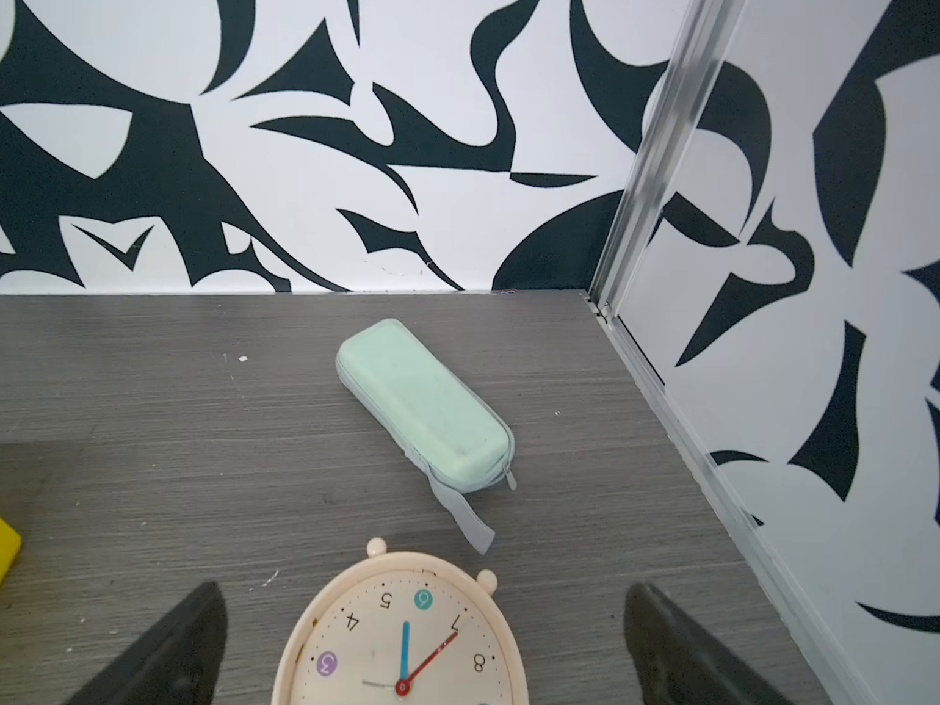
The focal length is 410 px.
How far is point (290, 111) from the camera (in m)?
0.412
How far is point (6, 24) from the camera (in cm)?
36.0
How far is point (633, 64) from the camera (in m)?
0.415
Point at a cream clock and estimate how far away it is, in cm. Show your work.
Location: (402, 651)
Endpoints: (292, 633), (511, 633)
Apparent size = 511 - 292 = 219 px
Physical size ~ 11.0 cm
Depth = focal length * physical size / apparent size = 410 * 11.0 / 219 = 20.6 cm
